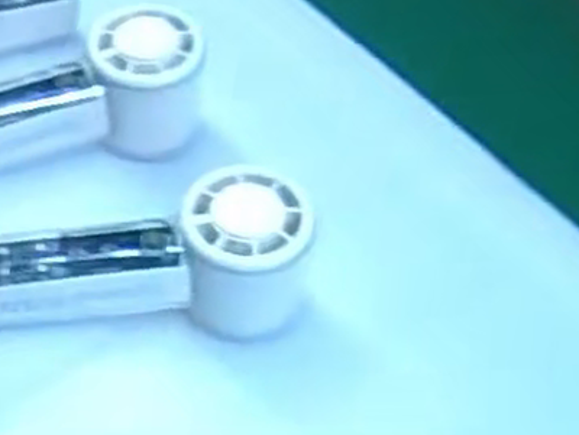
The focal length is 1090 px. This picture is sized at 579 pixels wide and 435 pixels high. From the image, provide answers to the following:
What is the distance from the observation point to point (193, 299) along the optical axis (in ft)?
1.589

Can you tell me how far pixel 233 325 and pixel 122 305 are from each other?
0.170 feet

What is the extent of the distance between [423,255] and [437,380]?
0.071 m

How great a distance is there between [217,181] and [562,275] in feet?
0.584

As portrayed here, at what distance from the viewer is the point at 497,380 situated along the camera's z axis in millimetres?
502

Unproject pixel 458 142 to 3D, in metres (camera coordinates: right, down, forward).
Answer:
(0.087, -0.039, 0.585)

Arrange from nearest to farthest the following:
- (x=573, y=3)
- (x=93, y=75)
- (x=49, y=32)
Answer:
(x=93, y=75) < (x=49, y=32) < (x=573, y=3)

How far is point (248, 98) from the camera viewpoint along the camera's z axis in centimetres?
60.5

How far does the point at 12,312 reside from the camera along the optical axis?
1.528ft

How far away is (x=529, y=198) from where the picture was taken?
568mm

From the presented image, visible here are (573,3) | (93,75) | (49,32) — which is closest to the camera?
(93,75)

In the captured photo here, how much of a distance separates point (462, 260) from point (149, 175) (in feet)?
0.529

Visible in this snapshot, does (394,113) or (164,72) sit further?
(394,113)

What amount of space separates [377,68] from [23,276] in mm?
252

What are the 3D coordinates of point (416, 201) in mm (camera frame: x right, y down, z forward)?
(63, -8, 561)

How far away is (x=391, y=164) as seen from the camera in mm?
574

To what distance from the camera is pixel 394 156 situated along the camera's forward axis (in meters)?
0.578

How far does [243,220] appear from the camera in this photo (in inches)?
18.31

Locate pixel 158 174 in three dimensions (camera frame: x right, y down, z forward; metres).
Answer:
(-0.067, -0.022, 0.556)

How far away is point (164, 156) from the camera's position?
0.558 metres

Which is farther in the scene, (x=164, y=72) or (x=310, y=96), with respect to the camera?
(x=310, y=96)

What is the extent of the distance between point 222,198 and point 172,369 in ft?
0.263

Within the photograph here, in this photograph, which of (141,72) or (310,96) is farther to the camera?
(310,96)
